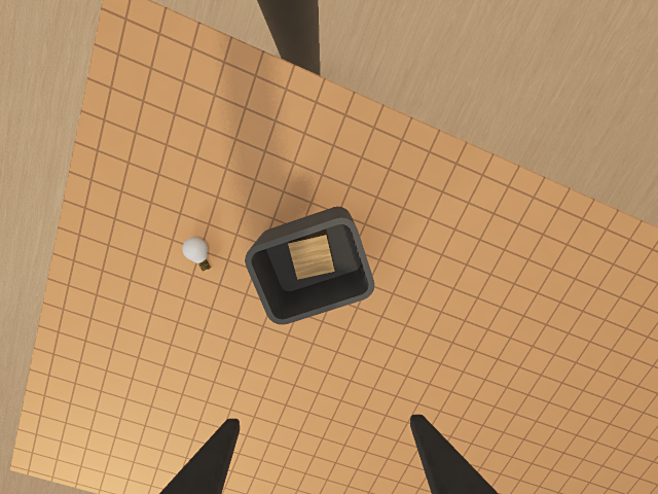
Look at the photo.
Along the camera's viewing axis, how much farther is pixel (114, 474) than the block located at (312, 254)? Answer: 14.9 centimeters
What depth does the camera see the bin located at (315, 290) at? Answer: 44.5 centimeters
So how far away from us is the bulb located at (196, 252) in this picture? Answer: 42.8 centimeters
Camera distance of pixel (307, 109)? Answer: 41.3 centimeters
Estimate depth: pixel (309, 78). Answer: 40.4 centimeters
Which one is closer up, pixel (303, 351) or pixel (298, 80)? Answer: pixel (298, 80)
